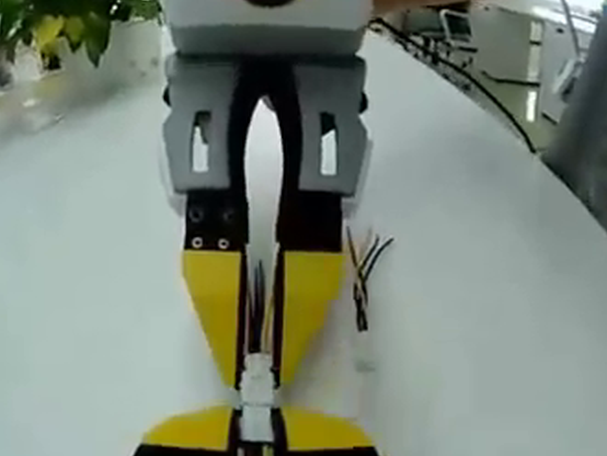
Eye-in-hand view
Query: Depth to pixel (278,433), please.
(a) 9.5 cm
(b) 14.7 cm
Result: a
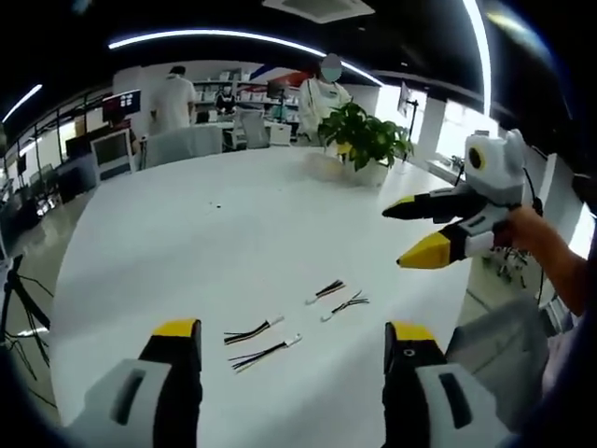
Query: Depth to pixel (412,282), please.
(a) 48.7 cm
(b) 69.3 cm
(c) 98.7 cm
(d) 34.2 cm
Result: d
